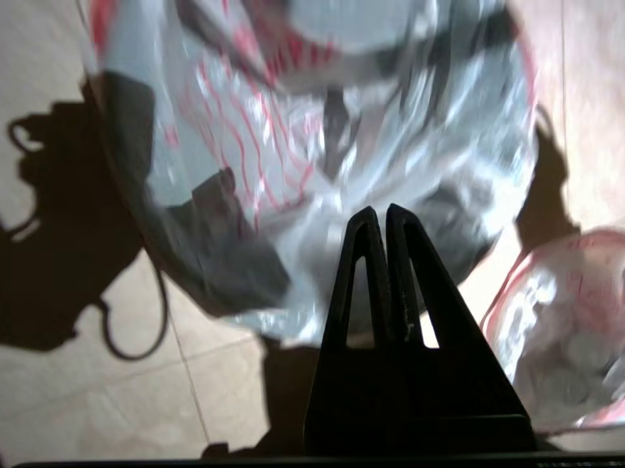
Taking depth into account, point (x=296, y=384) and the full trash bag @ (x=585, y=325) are 16.5 inches apart.
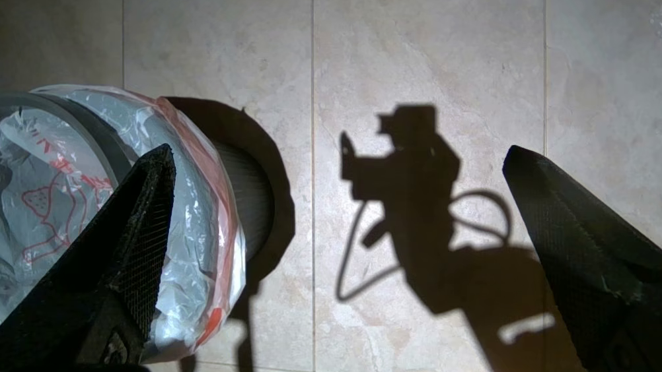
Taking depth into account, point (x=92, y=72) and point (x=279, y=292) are 18.6 inches apart.
